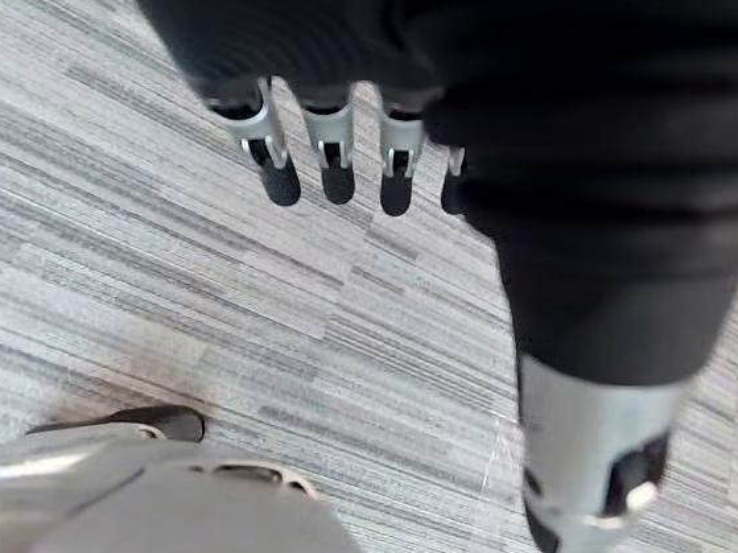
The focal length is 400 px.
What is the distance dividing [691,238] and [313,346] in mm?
494

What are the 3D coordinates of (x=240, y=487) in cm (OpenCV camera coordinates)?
(-7.0, 11.6, 22.2)

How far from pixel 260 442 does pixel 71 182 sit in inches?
14.66

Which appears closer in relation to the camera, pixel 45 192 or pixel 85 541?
pixel 85 541

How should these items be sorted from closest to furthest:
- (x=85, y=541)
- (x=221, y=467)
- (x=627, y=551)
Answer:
(x=85, y=541) < (x=221, y=467) < (x=627, y=551)

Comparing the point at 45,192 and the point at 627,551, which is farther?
the point at 627,551

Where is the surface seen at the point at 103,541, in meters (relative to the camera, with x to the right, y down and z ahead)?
(-0.091, 0.092, 0.141)

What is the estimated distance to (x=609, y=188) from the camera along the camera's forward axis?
0.127 ft

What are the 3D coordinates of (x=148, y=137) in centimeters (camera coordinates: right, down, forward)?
(-27.0, -17.0, 51.2)

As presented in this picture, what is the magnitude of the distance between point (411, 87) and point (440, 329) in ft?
1.706

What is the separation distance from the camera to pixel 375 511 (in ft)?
1.635

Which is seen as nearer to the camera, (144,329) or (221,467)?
(221,467)

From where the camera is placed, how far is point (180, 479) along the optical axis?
20.5 cm

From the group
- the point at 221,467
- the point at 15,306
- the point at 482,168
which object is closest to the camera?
the point at 482,168

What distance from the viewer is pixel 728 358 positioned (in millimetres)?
714

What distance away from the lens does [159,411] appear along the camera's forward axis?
45.1cm

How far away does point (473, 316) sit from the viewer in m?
0.579

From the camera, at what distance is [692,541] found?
0.627 meters

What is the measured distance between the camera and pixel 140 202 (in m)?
0.497

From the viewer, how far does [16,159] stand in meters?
0.474

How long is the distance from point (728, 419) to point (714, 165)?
95.7 centimetres

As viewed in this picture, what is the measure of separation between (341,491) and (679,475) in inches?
23.29

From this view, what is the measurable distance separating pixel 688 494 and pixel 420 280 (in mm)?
607
